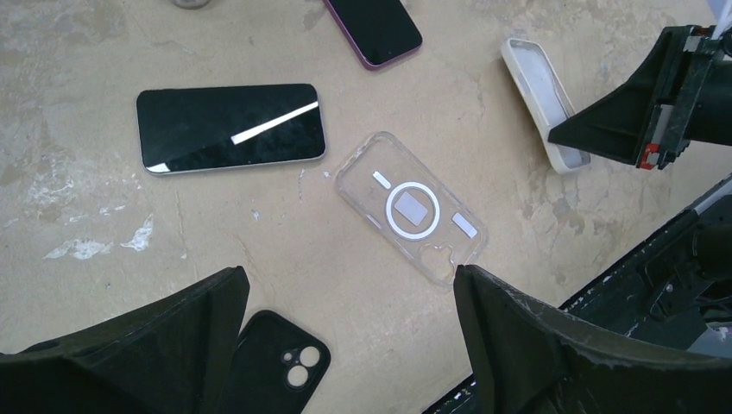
Operator: What's the along-axis gap between the gripper tips and the case at (388, 185) (centimetres)?
Robot: 17.1 cm
Operator: How far is the phone at (230, 127) from the end effector fingertips (centimetres)?
Robot: 21.6 cm
Operator: Do we move right or left to line up with the case at (388, 185)?
Robot: right
